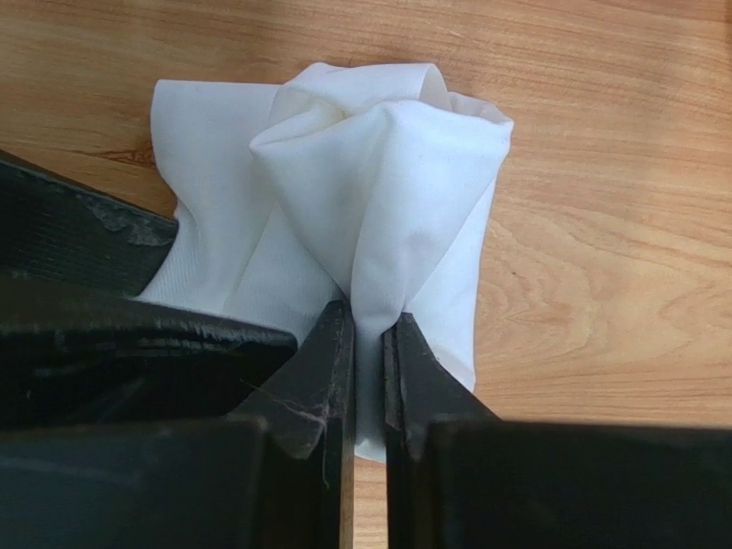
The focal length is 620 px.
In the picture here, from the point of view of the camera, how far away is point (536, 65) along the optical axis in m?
0.147

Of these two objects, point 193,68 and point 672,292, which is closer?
point 193,68

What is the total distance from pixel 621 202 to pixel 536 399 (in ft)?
0.196

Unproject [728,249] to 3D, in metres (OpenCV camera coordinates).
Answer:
(0.100, -0.007, 0.167)

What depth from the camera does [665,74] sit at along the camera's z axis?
15.1 cm

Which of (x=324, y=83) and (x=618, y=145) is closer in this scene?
(x=324, y=83)

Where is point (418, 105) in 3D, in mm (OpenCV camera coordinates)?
(10, -32, 117)

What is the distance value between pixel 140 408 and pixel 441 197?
0.223 ft

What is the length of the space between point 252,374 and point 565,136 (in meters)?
0.098

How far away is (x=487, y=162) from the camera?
0.126 metres

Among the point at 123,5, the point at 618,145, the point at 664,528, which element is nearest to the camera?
the point at 664,528

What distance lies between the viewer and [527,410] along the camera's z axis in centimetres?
17.7

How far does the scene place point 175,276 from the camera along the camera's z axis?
0.477 ft

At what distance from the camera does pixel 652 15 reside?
146mm

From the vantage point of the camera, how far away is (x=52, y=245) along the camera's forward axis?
12.4 cm

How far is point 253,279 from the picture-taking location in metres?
0.140

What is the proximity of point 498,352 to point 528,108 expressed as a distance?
6.6 centimetres

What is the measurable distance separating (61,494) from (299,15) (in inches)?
5.00

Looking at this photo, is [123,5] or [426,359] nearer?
[426,359]

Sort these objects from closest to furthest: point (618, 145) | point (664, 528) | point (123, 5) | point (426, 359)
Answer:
point (664, 528) → point (426, 359) → point (123, 5) → point (618, 145)

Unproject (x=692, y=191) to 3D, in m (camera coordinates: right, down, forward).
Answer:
(0.087, -0.022, 0.161)

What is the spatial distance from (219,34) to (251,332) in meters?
0.073

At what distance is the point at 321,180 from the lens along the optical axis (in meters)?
0.125
